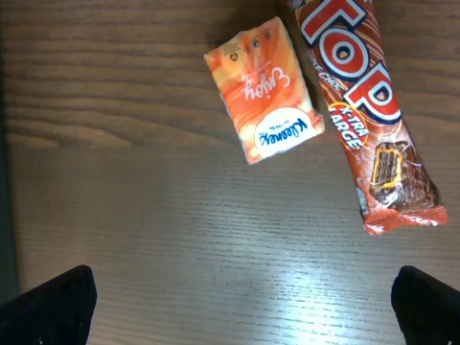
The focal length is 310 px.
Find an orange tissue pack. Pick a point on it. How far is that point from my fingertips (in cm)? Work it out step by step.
Where the fingertips would meet: pixel (239, 283), depth ≈ 9.5 cm
Orange tissue pack: pixel (254, 66), depth ≈ 18.6 cm
Forward = object depth - fingertip depth = 18.6 - 9.5 = 9.1 cm
Right of the fingertips ≈ 0.8 cm
Down from the fingertips ≈ -9.7 cm
Distance = √(forward² + right² + down²) = √(9.1² + 0.8² + (-9.7)²) = 13.3 cm
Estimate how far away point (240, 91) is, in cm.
18.9
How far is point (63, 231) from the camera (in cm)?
25.5
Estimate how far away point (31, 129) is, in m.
0.241
